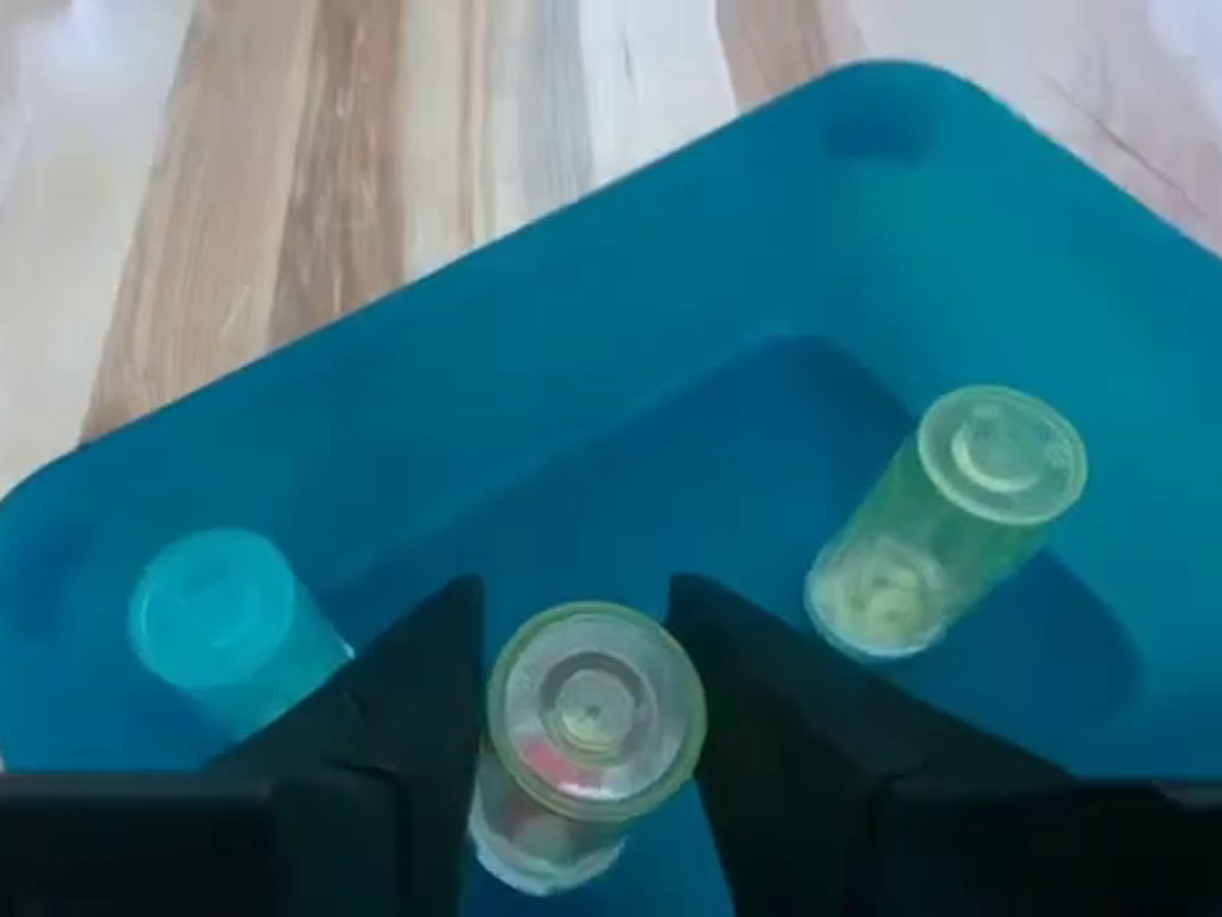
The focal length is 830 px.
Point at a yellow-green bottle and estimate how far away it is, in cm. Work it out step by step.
Pixel: (948, 518)
Edges: (882, 476), (1007, 577)
Apparent size = √((1007 - 882)² + (577 - 476)²) = 161 px
True size ≈ 2.3 cm
Depth = focal length · true size / apparent size = 830 · 2.3 / 161 = 11.9 cm
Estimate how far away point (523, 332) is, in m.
0.15
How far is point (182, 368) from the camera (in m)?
0.21
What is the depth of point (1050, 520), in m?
0.11
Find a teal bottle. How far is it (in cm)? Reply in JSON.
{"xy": [215, 615], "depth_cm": 10.9}
